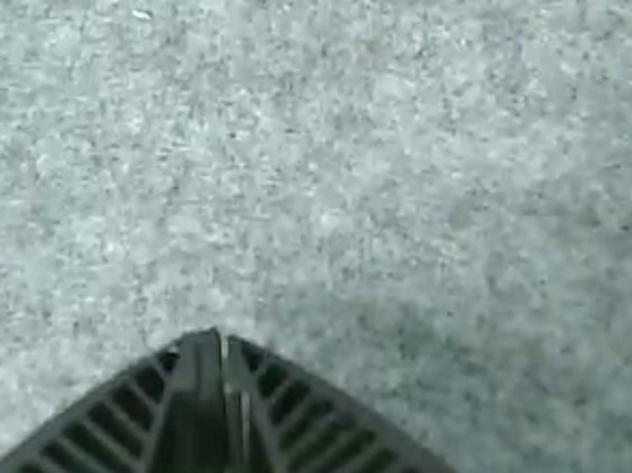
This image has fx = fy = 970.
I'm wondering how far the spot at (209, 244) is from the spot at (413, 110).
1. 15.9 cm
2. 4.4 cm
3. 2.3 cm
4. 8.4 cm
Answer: 2
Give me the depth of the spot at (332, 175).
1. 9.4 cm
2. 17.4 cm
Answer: 2
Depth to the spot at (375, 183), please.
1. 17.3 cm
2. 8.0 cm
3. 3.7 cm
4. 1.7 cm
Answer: 1
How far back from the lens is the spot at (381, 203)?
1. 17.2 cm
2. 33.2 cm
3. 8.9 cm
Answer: 1
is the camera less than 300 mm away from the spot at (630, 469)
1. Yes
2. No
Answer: 1
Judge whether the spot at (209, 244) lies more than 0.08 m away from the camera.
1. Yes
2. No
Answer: 1
